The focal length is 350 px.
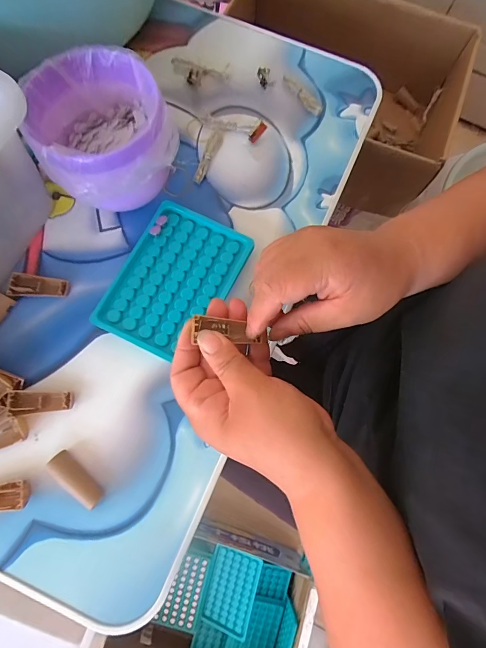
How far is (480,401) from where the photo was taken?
0.189 metres

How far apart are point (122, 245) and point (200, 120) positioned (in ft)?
0.522

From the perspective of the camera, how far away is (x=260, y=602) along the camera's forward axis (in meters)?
0.656

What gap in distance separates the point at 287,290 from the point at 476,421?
0.405 feet

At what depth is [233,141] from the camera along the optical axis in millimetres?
366

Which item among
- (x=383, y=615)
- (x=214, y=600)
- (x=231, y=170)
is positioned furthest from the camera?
(x=214, y=600)

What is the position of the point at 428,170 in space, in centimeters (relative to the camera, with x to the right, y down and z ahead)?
(27.7, -22.9, 52.1)

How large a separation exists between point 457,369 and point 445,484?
0.219 feet

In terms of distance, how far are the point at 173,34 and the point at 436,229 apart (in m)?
0.370

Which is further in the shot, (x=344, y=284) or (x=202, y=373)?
(x=202, y=373)

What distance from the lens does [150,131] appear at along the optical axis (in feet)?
0.855

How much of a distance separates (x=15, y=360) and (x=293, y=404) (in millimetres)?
248

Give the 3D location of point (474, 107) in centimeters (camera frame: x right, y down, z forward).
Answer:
(64.5, -60.3, 97.0)

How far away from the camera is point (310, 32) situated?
65.8 cm

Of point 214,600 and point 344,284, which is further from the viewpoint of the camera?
point 214,600

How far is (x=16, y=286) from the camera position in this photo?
310mm

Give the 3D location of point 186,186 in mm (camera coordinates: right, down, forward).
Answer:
(-57, -139, 352)

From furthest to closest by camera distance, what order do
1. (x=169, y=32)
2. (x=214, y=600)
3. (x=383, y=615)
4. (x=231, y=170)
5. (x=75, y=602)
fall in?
(x=214, y=600), (x=169, y=32), (x=231, y=170), (x=75, y=602), (x=383, y=615)

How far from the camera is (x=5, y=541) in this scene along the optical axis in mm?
268

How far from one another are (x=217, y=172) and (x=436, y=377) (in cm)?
27.3

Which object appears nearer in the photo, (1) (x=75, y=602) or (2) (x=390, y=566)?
(2) (x=390, y=566)

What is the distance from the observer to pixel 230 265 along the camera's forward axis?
317mm

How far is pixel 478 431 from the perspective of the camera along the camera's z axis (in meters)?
0.180
